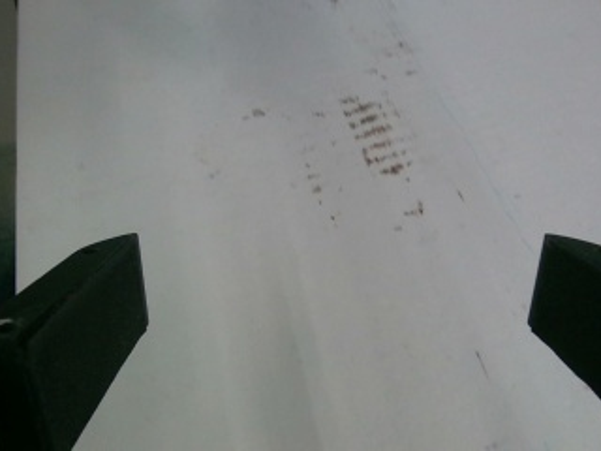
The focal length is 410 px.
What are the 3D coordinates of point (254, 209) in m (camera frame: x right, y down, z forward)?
(-0.029, -0.010, 0.257)

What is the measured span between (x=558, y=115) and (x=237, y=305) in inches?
10.83

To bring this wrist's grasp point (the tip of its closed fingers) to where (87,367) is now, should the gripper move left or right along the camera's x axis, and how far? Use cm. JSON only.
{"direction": "left", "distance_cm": 4.6}

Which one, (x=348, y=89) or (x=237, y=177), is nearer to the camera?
(x=237, y=177)

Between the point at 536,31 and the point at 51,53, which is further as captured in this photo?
the point at 536,31

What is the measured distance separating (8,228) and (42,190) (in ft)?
0.676

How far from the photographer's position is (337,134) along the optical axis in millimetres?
287

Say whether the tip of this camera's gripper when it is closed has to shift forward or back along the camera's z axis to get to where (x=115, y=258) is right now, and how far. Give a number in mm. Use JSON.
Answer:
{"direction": "back", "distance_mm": 31}

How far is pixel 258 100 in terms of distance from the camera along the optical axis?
11.70 inches

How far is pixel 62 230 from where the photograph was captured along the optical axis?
24.4 cm

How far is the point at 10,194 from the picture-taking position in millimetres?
430

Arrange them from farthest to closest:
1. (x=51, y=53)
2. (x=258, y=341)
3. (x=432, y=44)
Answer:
(x=432, y=44), (x=51, y=53), (x=258, y=341)

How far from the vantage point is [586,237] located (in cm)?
26.1

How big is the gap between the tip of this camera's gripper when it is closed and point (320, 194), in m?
0.155

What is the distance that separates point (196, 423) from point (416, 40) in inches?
12.61

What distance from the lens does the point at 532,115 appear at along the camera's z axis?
30.6 cm

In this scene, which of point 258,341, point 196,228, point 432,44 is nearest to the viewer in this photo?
point 258,341

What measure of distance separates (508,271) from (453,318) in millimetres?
49

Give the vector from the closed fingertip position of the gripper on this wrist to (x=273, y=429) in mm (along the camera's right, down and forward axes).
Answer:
(-22, 95, 91)

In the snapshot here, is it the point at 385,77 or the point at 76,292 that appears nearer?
the point at 76,292

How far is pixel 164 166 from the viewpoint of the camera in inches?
10.55

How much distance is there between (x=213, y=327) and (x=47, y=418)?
0.541 ft

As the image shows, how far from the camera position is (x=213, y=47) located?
0.318 metres

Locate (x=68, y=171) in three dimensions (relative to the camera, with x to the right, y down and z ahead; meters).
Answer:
(-0.150, -0.035, 0.262)

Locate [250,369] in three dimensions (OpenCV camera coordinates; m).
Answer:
(-0.026, 0.076, 0.215)

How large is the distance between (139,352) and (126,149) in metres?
0.135

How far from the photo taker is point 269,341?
0.222 meters
